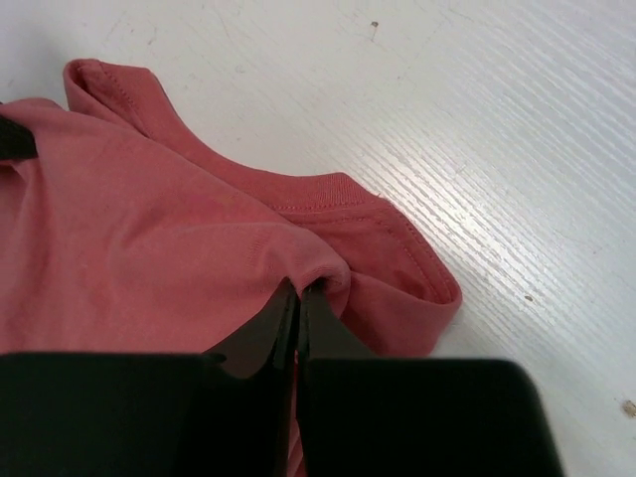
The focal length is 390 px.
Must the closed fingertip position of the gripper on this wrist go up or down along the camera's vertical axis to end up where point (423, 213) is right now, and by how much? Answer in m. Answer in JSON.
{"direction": "up", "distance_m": 0.031}

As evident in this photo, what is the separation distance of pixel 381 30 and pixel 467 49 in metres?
0.044

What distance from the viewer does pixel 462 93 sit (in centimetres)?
18.2

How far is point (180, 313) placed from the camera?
0.597 ft

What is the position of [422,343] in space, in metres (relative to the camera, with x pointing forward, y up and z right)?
(0.168, -0.043, 0.045)

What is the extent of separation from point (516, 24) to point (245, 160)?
0.147 metres

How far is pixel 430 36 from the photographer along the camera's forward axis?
189 millimetres

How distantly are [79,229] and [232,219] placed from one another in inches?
3.48

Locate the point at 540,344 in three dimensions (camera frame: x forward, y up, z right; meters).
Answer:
(0.165, -0.043, 0.095)

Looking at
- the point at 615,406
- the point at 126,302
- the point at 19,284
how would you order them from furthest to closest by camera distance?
the point at 19,284, the point at 126,302, the point at 615,406

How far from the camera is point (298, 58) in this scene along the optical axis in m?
0.209

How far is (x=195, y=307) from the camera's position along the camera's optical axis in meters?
0.178

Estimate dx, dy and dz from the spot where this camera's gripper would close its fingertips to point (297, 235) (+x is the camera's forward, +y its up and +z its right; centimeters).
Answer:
(1.0, 2.0, -0.2)

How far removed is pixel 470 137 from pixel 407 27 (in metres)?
0.066

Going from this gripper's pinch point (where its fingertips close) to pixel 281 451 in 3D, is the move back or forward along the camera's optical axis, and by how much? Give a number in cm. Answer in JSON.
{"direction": "back", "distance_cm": 7.4}

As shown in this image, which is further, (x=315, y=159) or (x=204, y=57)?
(x=204, y=57)

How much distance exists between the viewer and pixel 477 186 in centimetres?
17.7

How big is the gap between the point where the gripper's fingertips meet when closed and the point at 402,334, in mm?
51

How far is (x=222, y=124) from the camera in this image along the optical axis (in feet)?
0.721

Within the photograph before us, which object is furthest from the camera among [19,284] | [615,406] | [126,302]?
[19,284]

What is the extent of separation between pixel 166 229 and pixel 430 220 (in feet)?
0.412

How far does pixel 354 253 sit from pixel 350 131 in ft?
0.208

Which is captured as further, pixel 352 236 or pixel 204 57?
pixel 204 57

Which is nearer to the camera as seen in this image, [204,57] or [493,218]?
[493,218]

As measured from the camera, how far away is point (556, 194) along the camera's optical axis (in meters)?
0.168

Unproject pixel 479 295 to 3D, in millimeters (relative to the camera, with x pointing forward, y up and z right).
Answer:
(174, -23, 72)

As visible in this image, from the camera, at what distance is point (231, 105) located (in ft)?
0.719
